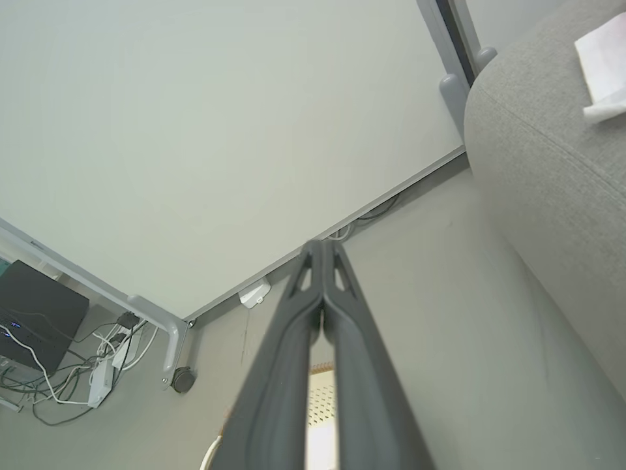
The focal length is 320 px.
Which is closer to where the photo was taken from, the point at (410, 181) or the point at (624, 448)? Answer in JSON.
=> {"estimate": "point at (624, 448)"}
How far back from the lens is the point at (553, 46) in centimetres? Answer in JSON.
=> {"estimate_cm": 28.2}
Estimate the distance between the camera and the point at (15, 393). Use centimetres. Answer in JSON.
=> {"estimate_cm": 165.3}
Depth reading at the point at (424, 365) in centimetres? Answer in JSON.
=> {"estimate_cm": 52.8}
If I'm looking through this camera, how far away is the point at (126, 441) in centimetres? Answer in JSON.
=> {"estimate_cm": 89.8}
